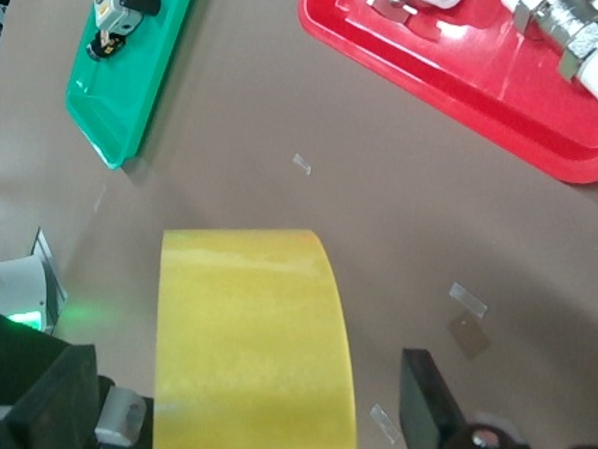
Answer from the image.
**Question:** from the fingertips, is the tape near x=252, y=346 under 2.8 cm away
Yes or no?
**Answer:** yes

